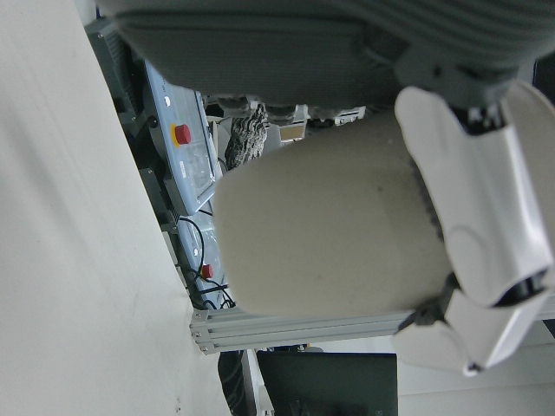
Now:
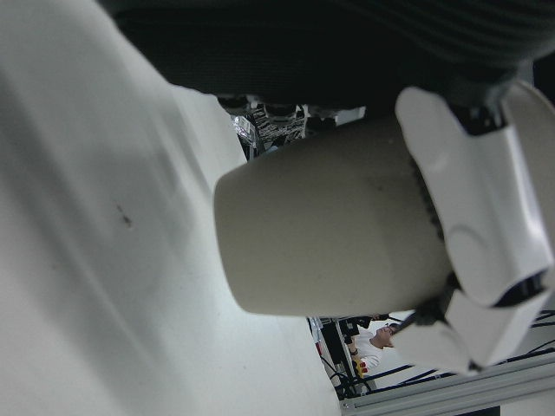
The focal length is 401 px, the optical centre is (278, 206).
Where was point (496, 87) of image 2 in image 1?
on the gripper
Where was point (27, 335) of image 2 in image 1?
out of view
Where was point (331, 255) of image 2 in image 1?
moved
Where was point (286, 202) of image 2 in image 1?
moved
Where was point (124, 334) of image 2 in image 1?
out of view
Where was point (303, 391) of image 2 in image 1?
[66, 241]
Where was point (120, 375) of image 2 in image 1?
out of view
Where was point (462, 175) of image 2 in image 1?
moved
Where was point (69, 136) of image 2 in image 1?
out of view
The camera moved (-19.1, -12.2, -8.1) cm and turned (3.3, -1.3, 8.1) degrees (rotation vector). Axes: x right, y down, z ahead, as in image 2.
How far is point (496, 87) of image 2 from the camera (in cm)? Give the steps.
Same point in image 1: it moves with the camera, so can't triangulate
Depth ~ 6.9 cm
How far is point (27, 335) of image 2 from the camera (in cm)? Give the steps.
Same point in image 1: out of view, so can't triangulate
Depth ~ 10.0 cm
